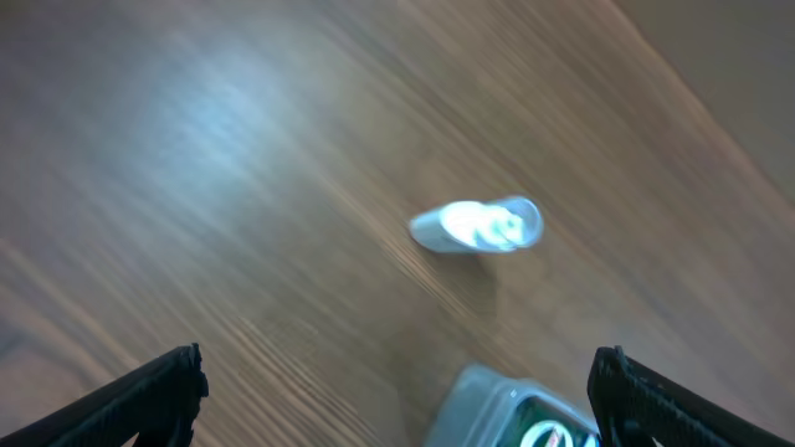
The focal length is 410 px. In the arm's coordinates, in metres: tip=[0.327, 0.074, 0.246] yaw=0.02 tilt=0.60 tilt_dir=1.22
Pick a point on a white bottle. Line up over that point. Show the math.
White bottle: pixel (467, 227)
Where the gripper would land: (325, 291)
Offset right in the image: about 0.089 m
Offset up in the image: about 0.050 m
Image right, in the arm's axes = (cos(yaw), sin(yaw)) = (cos(0.02), sin(0.02)) = (1.000, 0.020)
Image up, in the arm's axes = (-sin(yaw), cos(yaw)) = (-0.020, 1.000)
Move = offset right * image right + offset up * image up = 0.089 * (1.000, 0.020) + 0.050 * (-0.020, 1.000) = (0.088, 0.052) m
Target = tip + move = (0.327, 0.074) + (0.088, 0.052) = (0.415, 0.126) m
Distance to move = sqrt(0.088^2 + 0.052^2) = 0.102 m
Lined up before moving (within 0.02 m)? 0.102 >= 0.02, so no
